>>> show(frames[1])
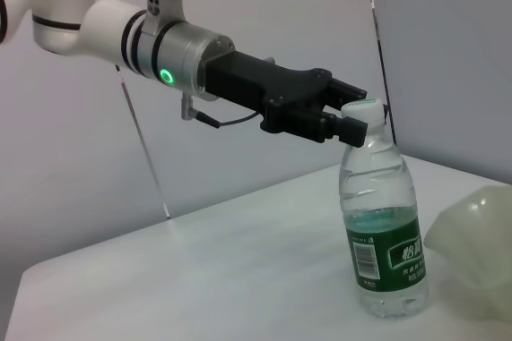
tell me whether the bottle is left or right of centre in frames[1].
Right
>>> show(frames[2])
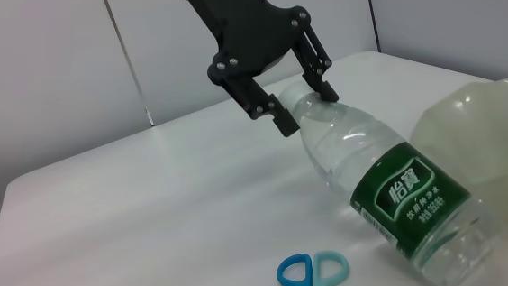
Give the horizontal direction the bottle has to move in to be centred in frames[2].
Left
